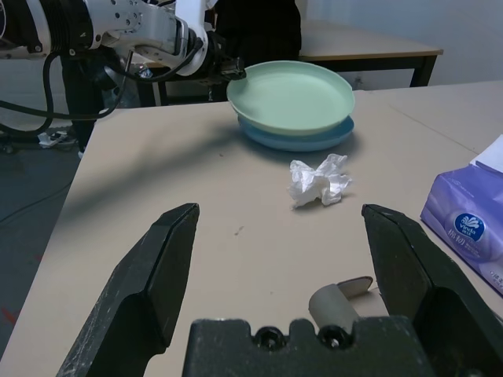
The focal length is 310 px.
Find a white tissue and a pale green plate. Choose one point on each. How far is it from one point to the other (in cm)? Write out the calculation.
White tissue: at (325, 184), depth ≈ 33.5 cm
Pale green plate: at (292, 98), depth ≈ 48.5 cm
Gap in the image plane ≈ 13.8 cm
Depth gap = 48.5 - 33.5 = 15.0 cm
Straight-line distance = √(gap in the image plane² + depth gap²) = √(13.8² + 15.0²) = 20.4 cm
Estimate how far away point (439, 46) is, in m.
1.632
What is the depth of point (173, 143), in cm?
46.1
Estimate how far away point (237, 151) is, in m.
0.447
